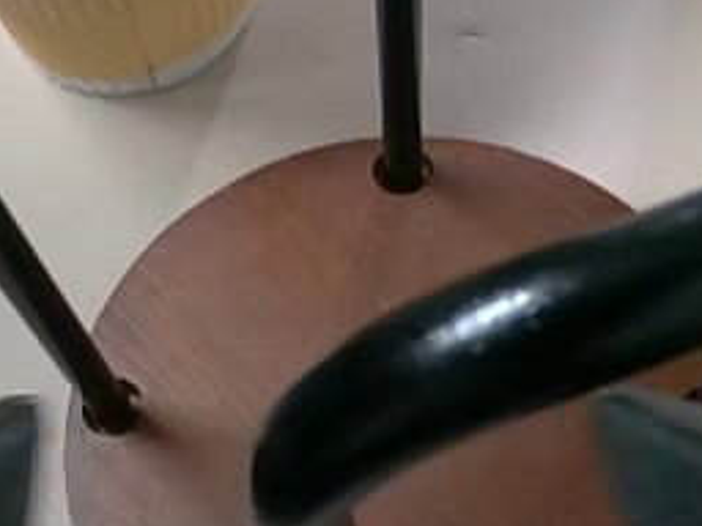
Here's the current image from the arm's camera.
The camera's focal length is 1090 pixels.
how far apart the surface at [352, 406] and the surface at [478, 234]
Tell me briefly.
I get 13.4 cm.
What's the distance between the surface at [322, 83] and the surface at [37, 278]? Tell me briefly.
About 10.0 cm apart.
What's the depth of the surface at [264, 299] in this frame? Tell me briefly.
Estimated at 18.9 cm.
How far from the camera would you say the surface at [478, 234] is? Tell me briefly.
Approximately 19.3 cm.
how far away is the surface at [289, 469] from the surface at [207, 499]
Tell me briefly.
Around 11.3 cm.
